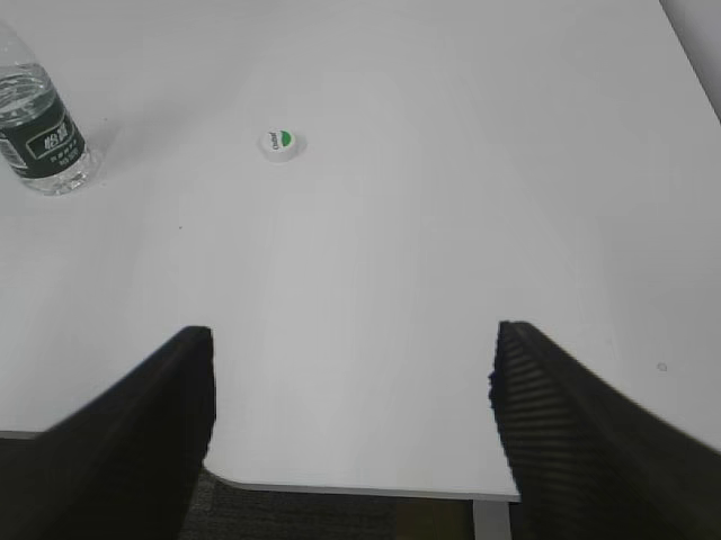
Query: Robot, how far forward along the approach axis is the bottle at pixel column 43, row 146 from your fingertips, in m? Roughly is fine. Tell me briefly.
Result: About 0.31 meters.
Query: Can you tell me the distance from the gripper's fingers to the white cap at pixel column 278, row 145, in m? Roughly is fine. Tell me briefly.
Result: 0.37 meters, roughly.
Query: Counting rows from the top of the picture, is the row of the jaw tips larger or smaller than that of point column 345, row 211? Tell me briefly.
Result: The row number is larger for the jaw tips.
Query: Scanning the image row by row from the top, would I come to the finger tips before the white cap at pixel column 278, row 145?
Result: No.
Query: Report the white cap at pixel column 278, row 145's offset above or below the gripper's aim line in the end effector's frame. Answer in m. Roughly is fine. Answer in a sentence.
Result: It's 0.04 meters down in the gripper's frame.
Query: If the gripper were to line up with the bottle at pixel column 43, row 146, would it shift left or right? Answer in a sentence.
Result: Pretty sure it's left.
